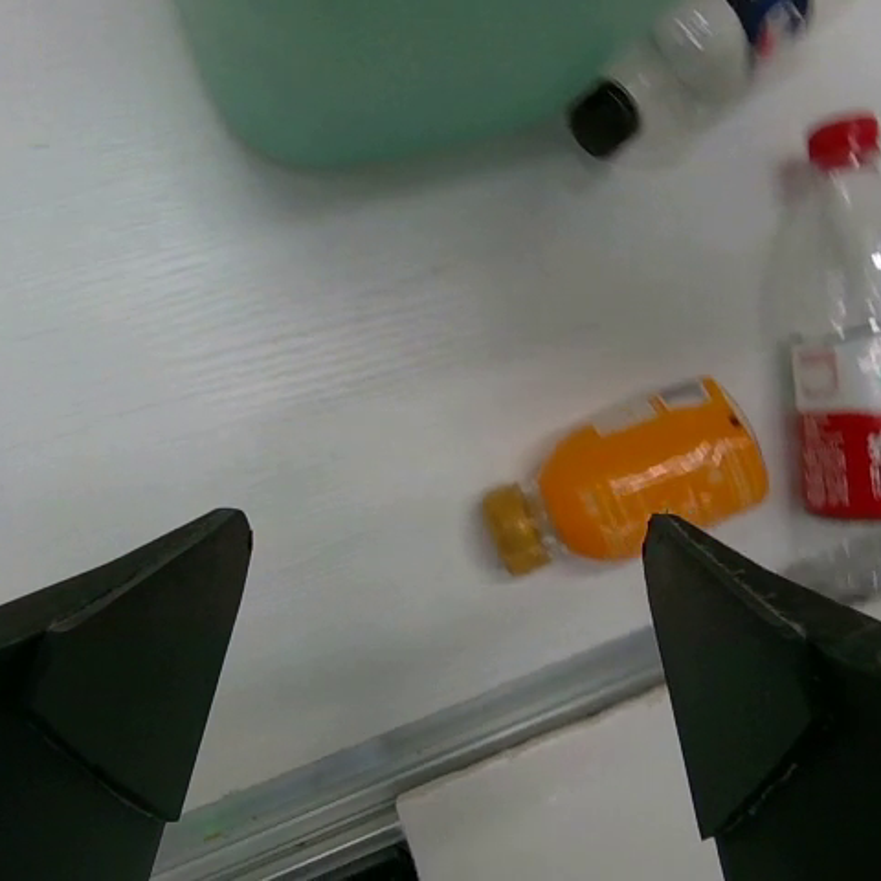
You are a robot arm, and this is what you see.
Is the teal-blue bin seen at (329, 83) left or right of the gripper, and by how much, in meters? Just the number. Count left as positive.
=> 0.040
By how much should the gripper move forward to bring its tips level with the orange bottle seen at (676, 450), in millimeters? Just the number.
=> 104
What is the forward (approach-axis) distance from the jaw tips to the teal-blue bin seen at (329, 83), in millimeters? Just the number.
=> 150
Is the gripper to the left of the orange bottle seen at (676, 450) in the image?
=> yes
